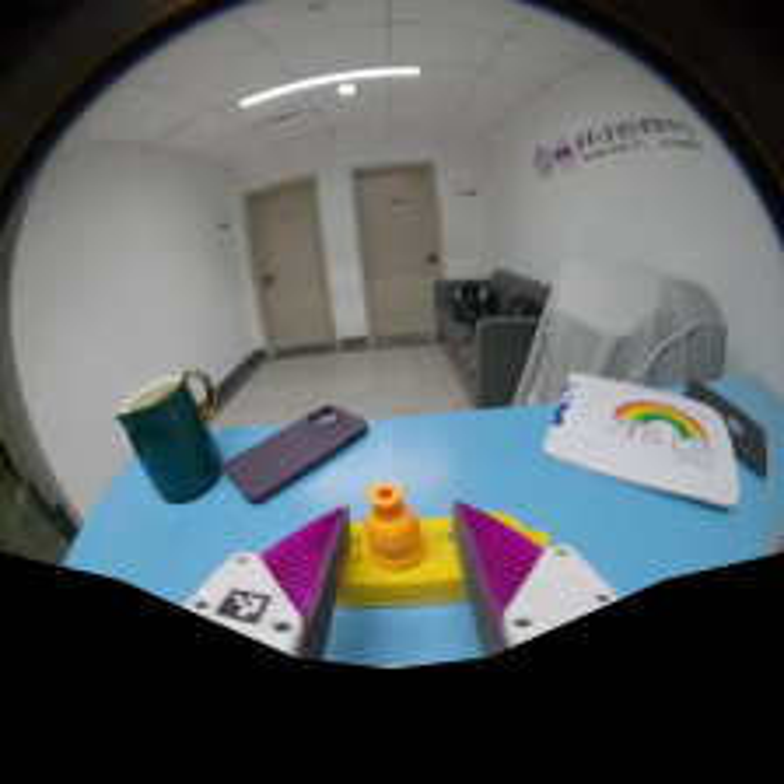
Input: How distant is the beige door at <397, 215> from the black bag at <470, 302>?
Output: 144.2 cm.
